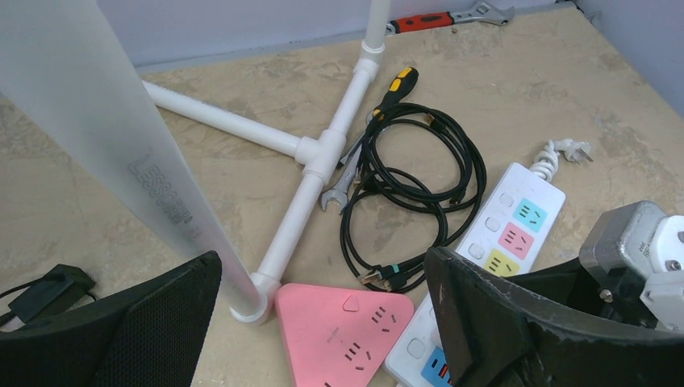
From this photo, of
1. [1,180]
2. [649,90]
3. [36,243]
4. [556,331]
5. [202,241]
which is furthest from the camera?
[649,90]

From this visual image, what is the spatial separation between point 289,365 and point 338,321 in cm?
5.6

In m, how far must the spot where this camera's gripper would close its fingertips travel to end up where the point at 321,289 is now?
0.188

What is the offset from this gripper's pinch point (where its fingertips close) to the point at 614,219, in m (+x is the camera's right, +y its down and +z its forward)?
(0.141, -0.013, 0.023)

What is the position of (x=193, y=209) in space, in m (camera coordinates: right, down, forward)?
(-0.058, 0.005, 0.130)

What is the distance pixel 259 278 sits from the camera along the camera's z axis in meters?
0.334

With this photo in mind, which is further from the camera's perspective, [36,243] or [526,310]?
[36,243]

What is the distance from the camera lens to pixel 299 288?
1.047 ft

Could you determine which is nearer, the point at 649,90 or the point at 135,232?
the point at 135,232

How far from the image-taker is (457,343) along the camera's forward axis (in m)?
0.125

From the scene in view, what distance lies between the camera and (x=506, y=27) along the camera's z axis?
616 mm

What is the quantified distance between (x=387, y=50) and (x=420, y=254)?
0.343 metres

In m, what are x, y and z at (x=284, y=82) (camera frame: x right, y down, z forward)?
(-0.090, -0.163, 0.495)

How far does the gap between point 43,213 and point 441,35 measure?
60.7cm

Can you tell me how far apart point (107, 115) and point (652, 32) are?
0.850m

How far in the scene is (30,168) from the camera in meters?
0.391

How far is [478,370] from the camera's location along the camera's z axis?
10.6 cm

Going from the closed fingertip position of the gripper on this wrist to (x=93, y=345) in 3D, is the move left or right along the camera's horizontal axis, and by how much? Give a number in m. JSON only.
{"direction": "left", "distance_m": 0.046}

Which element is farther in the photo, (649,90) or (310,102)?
(649,90)

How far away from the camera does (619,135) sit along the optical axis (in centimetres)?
52.7

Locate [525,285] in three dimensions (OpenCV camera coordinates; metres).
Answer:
(0.144, 0.072, 0.278)

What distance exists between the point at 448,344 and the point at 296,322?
0.659ft

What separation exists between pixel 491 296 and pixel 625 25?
0.817 metres

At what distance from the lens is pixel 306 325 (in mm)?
310

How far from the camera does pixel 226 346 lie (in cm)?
33.3

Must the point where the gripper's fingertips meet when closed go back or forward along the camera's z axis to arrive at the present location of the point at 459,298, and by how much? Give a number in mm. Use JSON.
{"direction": "back", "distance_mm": 27}

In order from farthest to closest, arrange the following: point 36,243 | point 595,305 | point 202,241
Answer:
point 36,243, point 595,305, point 202,241
